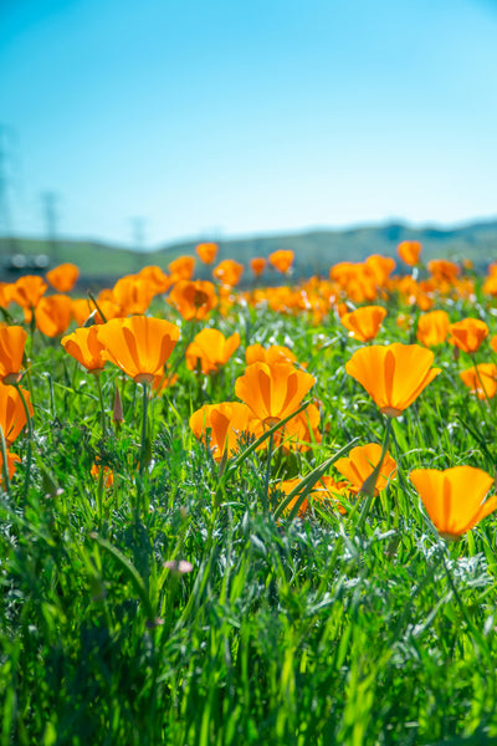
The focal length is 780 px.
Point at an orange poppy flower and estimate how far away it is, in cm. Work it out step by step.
Location: (393, 374)
Opposite edges: (347, 372), (437, 374)
Size in pixels = √((437 − 347)² + (374 − 372)²) = 90 px
True size ≈ 5.3 cm
Depth = focal length × true size / size in pixels = 780 × 5.3 / 90 = 45.9 cm
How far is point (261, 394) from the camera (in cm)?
47.3
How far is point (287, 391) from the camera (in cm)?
46.8
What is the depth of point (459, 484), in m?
0.396
